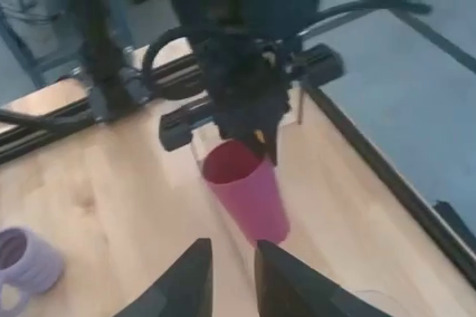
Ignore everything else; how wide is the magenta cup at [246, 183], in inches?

Best guess: 2.5 in.

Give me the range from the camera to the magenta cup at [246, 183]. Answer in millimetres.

Approximately 372 mm.

